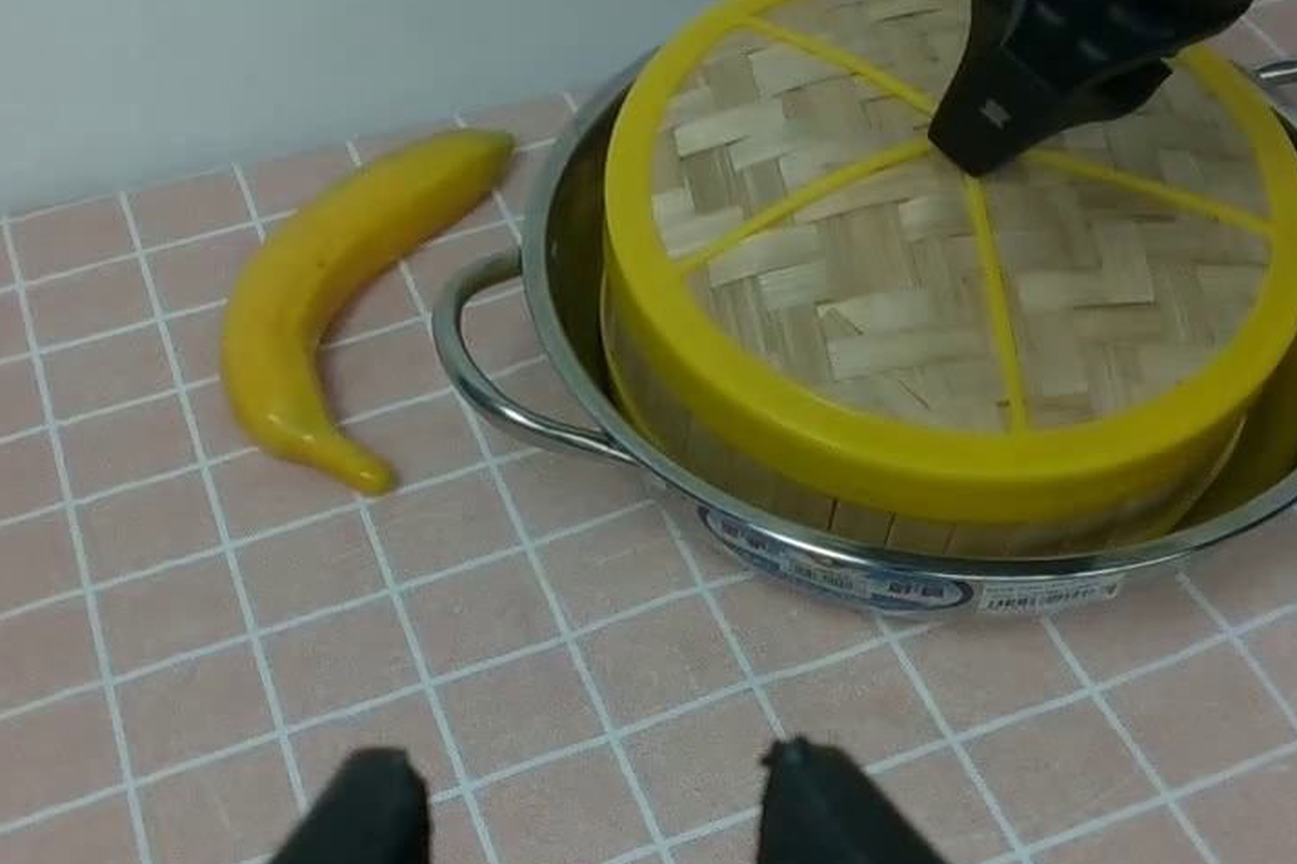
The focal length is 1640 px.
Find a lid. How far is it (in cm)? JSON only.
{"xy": [950, 335], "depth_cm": 47.6}
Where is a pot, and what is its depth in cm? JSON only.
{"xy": [868, 577], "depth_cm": 47.2}
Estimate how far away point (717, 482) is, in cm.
50.5
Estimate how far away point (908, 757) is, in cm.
48.8
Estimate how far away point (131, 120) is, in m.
0.66
